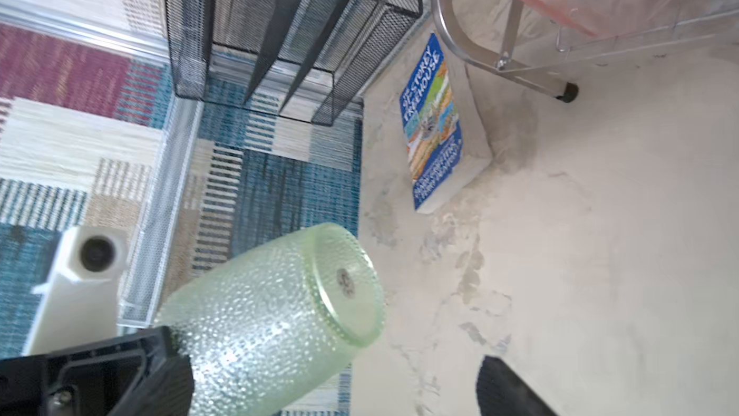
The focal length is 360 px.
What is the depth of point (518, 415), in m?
0.075
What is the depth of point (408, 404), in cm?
46.8
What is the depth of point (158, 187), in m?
0.650
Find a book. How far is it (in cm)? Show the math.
Pixel: (446, 137)
Opposite edges: (431, 34), (454, 193)
Apparent size = sqrt((454 - 431)^2 + (193 - 34)^2) = 161 px
Actual size ≈ 20.9 cm
Depth = focal length * actual size / apparent size = 360 * 20.9 / 161 = 46.7 cm
